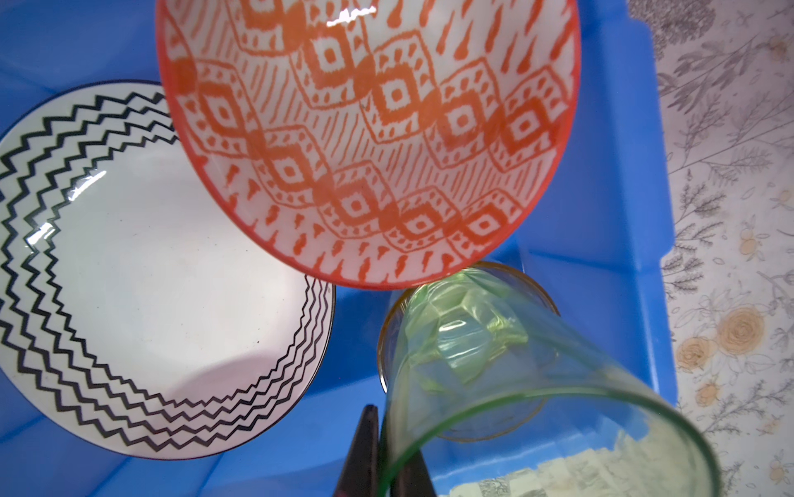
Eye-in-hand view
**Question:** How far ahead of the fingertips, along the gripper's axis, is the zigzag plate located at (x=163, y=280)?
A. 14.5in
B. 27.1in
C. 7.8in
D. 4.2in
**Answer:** D

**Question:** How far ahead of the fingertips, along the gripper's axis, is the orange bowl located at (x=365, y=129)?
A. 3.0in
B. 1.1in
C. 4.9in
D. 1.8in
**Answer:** A

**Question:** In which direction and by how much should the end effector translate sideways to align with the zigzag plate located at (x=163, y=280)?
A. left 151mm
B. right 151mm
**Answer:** A

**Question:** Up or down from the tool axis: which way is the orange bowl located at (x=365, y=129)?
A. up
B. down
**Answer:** A

